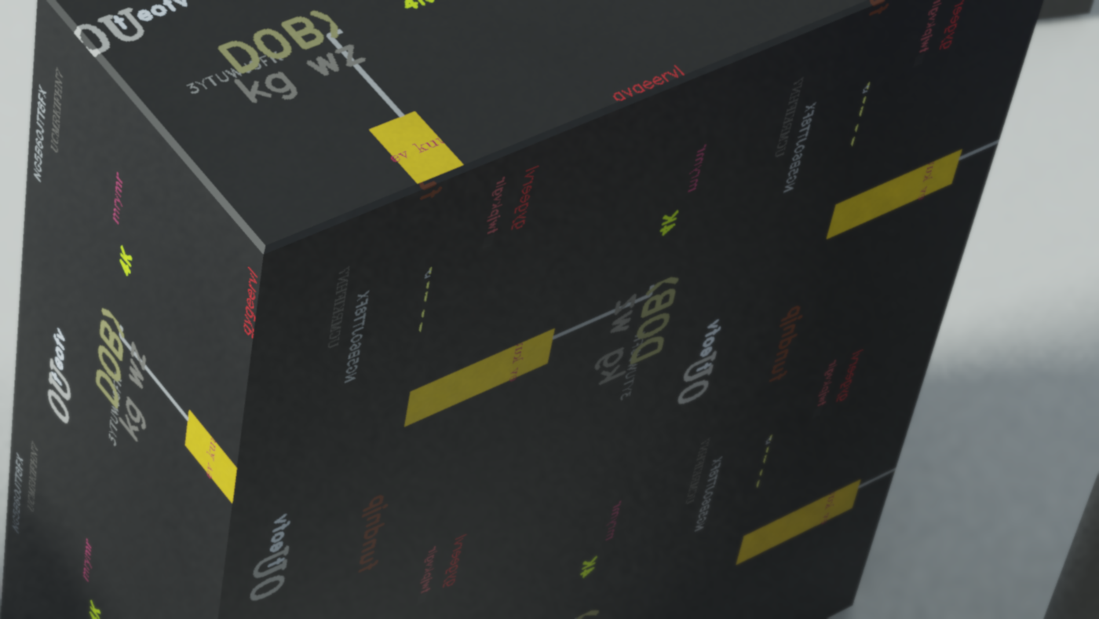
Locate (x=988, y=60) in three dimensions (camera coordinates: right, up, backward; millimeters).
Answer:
(76, 43, -659)

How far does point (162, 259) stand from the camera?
1.954ft

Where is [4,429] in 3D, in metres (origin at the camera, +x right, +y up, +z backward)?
(-0.111, -0.024, -0.778)

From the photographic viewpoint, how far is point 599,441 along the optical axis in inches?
26.22

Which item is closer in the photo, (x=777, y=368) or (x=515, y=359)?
(x=515, y=359)

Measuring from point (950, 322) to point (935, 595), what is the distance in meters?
0.078

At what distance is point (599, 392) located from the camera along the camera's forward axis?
654 mm

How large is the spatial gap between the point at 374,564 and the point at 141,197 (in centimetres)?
8.8

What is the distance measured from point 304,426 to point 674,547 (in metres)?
0.126

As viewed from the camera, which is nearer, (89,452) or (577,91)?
(577,91)

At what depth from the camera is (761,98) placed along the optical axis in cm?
62.2

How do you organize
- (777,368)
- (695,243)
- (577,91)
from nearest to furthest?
1. (577,91)
2. (695,243)
3. (777,368)

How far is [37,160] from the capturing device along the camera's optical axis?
0.622 meters

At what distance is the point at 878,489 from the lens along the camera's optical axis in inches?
29.43

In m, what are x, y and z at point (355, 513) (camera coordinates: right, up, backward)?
(-0.032, -0.034, -0.632)

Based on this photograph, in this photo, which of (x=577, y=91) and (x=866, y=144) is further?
(x=866, y=144)

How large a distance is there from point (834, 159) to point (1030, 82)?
0.835 feet

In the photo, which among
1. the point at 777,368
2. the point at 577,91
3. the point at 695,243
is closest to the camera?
the point at 577,91

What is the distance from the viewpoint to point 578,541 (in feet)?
2.251

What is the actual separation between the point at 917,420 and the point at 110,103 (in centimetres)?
27.4

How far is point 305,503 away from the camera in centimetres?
62.0

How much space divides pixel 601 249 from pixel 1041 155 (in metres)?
0.276

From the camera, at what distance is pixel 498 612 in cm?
68.6
